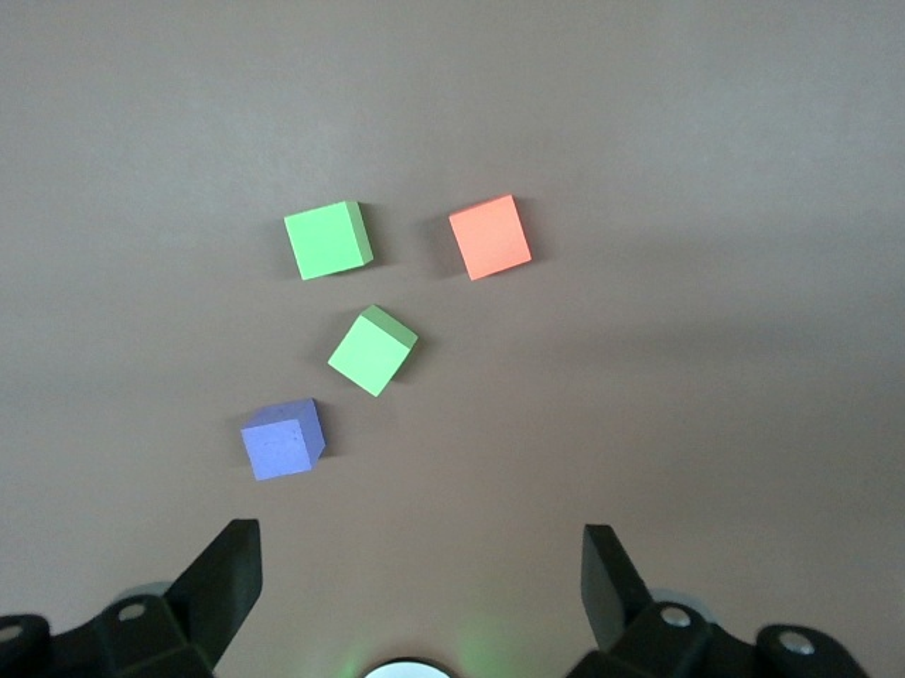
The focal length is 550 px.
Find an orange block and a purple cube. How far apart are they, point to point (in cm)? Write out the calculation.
Orange block: at (488, 235), depth ≈ 50.7 cm
Purple cube: at (282, 438), depth ≈ 56.3 cm
Gap in the image plane ≈ 28.8 cm
Depth gap = 56.3 - 50.7 = 5.6 cm
Distance = √(gap in the image plane² + depth gap²) = √(28.8² + 5.6²) = 29.3 cm
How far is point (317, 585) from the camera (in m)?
0.68
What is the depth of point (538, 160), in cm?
54.6
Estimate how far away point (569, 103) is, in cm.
53.2
